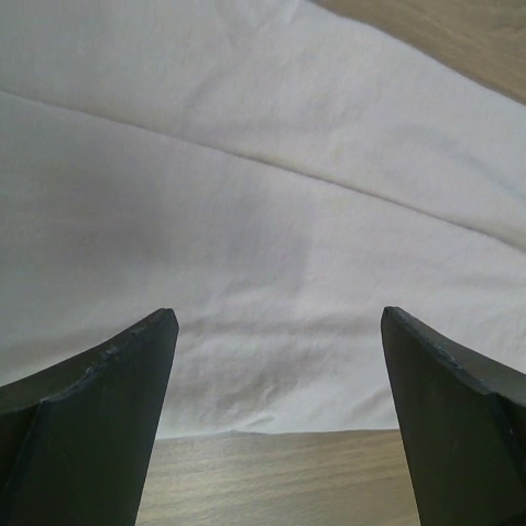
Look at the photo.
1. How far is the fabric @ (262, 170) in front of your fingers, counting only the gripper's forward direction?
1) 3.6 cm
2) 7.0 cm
2) 7.0 cm
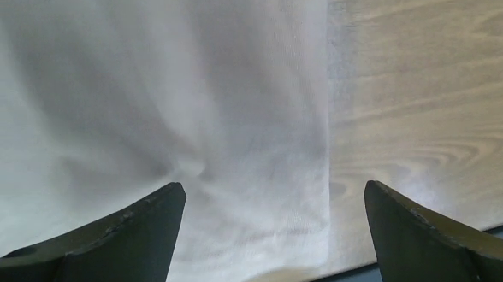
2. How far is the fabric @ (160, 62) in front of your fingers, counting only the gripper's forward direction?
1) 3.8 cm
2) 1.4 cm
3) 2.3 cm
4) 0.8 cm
1) 3.8 cm
